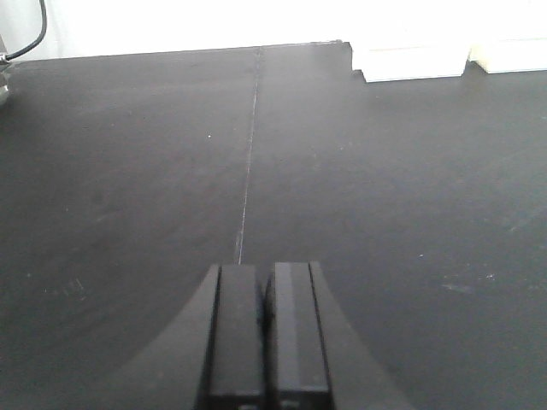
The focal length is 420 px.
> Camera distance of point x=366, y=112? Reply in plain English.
The photo places point x=366, y=112 at a depth of 51.5 cm.
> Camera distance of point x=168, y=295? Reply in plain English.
The photo places point x=168, y=295 at a depth of 30.4 cm.
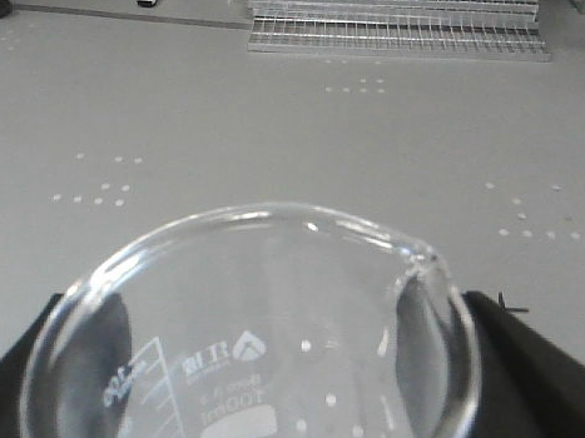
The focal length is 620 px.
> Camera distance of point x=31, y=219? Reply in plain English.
The photo places point x=31, y=219 at a depth of 151.5 cm.
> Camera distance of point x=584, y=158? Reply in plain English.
The photo places point x=584, y=158 at a depth of 170.3 cm.
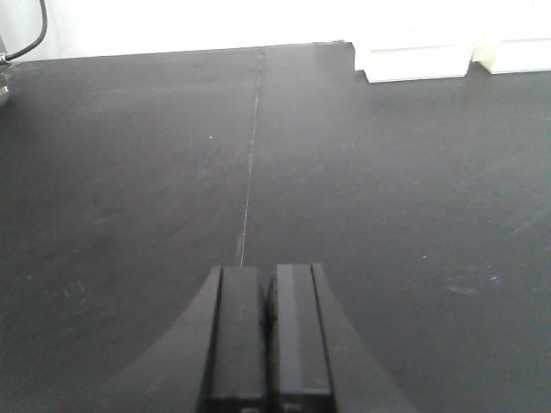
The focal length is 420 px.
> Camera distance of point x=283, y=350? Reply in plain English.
The photo places point x=283, y=350 at a depth of 8.2 cm.
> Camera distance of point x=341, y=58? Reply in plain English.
The photo places point x=341, y=58 at a depth of 67.9 cm.
